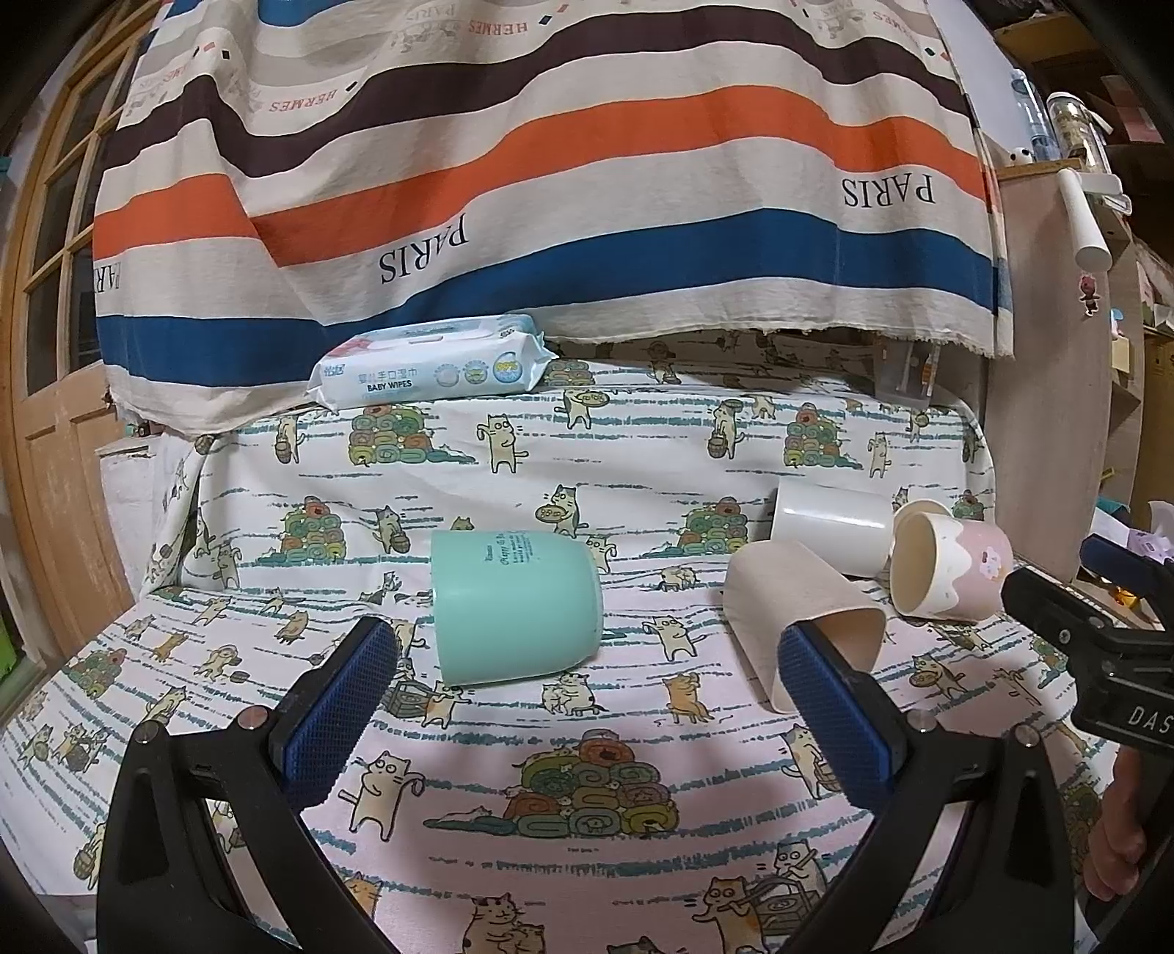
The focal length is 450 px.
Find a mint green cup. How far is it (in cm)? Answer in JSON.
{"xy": [515, 597], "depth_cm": 22.0}
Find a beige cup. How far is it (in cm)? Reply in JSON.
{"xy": [776, 584], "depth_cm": 24.2}
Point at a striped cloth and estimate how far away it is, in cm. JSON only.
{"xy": [320, 173], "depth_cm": 29.6}
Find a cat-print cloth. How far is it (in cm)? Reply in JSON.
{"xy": [625, 803], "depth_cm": 16.8}
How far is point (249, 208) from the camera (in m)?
0.288
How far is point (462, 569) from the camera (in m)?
0.218
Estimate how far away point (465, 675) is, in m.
0.220
